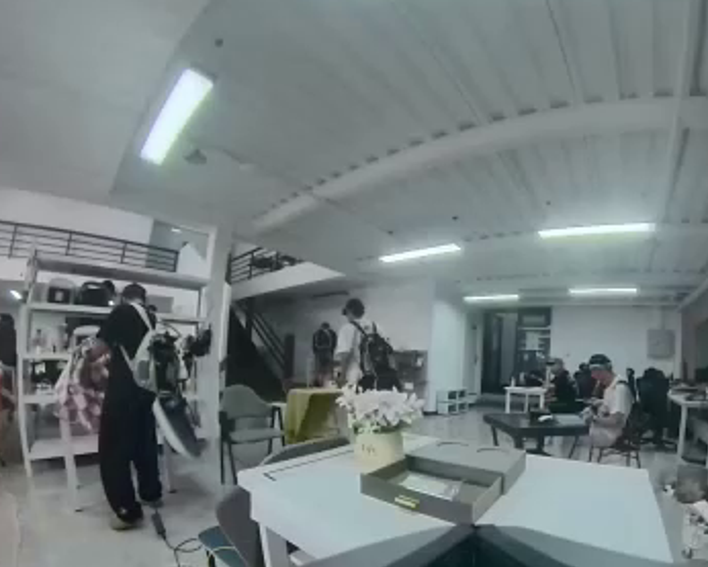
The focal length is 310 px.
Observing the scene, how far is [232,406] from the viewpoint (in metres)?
2.441

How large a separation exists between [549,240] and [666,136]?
226.6cm

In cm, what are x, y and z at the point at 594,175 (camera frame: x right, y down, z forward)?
(209.2, -117.7, 237.3)

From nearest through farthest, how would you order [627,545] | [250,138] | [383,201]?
[627,545], [250,138], [383,201]

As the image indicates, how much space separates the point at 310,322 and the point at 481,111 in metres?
5.291

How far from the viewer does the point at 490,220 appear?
3719 millimetres

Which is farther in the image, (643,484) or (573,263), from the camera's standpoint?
(573,263)

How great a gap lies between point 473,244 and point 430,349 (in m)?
1.873

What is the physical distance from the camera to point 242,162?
10.648 ft

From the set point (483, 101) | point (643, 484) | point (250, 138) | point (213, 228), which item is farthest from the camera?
point (213, 228)

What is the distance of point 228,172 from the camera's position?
3.463 metres

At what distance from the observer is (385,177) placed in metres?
2.963

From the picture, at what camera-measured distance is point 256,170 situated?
131.61 inches

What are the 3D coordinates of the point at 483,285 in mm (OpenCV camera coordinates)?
(2320, -41, 5399)

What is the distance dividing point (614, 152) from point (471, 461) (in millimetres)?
2843

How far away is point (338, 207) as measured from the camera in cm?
397.1

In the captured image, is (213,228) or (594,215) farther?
(213,228)

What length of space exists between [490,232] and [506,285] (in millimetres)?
1575

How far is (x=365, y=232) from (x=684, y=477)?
15.469ft

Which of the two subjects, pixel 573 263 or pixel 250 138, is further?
pixel 573 263

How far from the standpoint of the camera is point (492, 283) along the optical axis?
5.327 meters

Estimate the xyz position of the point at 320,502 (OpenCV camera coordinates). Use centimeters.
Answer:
(-8.5, 37.6, 47.8)

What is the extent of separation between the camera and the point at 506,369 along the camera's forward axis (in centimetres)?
475.8
